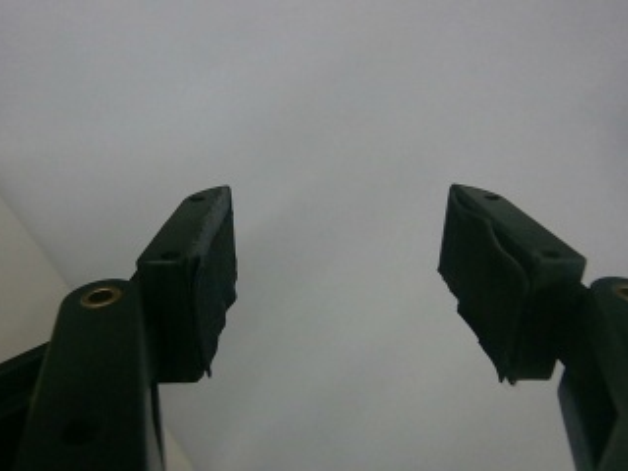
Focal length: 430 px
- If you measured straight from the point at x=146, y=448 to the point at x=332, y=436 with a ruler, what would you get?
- Best guess: 18.4 cm.
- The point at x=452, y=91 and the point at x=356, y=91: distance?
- ~6.7 cm
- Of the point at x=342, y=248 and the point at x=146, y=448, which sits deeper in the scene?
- The point at x=342, y=248 sits farther back.
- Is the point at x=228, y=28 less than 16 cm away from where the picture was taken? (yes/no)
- No
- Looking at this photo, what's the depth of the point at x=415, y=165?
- Looks like 26.5 cm.
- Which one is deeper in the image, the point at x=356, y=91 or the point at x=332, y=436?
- I'd go with the point at x=356, y=91.
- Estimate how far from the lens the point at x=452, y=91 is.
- Depth: 28.6 cm.
